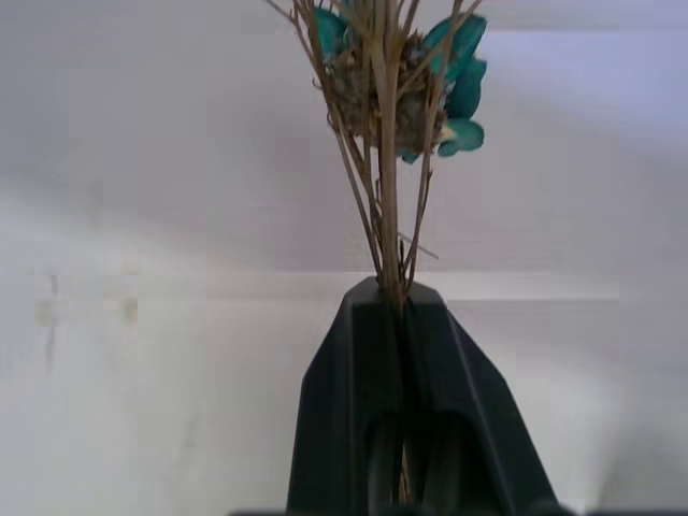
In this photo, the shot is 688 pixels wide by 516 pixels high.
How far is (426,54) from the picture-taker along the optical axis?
82mm

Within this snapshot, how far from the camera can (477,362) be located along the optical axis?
70mm

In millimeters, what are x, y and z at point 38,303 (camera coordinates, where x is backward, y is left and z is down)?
(-201, 148, 21)

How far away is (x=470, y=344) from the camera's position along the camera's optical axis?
7.3 centimetres

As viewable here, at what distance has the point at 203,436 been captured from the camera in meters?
0.19

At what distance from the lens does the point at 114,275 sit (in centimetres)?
22.1

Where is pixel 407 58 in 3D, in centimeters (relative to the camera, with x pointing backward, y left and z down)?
(-8.6, -1.3, -4.1)

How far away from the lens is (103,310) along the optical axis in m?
0.21

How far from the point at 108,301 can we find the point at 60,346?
1.15 inches

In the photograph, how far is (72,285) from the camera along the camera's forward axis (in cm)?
21.2

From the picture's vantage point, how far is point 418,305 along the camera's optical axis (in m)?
0.08

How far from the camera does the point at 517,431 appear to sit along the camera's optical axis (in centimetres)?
6.4

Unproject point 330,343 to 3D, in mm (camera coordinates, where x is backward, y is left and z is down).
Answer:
(-73, 3, 14)
